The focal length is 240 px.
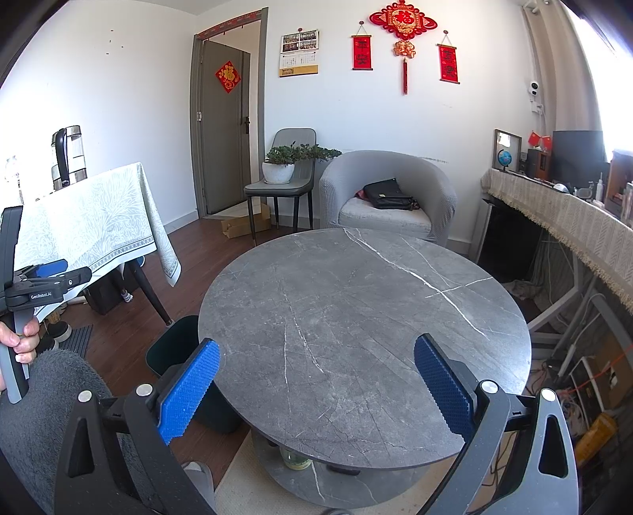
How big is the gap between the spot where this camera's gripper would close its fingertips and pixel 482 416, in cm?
9.3

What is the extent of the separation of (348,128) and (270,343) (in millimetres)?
1700

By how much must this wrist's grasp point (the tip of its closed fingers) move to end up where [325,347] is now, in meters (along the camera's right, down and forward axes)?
(0.009, 0.048, 0.116)

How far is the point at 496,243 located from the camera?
1273 millimetres

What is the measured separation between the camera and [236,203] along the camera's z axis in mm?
2795

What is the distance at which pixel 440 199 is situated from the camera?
3.379 feet

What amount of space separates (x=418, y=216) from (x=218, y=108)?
2.33 metres

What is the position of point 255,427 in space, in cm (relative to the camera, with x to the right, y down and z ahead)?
(-5.0, 13.3, 16.5)

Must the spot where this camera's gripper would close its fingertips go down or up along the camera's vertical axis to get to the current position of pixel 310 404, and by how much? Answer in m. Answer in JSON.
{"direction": "down", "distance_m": 0.082}

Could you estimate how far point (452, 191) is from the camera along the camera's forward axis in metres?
1.01

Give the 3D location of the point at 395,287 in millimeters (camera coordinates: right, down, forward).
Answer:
(117, 30, 344)

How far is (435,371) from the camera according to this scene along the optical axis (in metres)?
0.08

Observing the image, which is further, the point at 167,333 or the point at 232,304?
the point at 167,333

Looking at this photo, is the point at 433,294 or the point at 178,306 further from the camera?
the point at 178,306

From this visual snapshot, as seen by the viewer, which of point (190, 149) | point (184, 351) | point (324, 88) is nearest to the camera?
point (184, 351)

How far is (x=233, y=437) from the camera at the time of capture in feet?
1.82

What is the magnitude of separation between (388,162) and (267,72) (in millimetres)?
1231

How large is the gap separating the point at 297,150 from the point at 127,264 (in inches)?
47.50

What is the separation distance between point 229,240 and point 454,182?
1752mm

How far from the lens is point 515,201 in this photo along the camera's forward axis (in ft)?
3.12

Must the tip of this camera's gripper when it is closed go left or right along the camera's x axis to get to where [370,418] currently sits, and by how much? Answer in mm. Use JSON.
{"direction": "right", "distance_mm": 45}

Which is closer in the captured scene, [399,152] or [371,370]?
[371,370]

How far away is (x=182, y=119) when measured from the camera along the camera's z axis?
5.791 feet

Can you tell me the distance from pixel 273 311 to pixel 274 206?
171.7 centimetres

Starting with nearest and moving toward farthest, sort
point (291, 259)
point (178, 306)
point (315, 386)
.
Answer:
1. point (315, 386)
2. point (291, 259)
3. point (178, 306)

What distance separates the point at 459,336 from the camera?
0.818 ft

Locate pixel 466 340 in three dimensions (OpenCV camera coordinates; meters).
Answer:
(0.180, 0.088, 0.242)
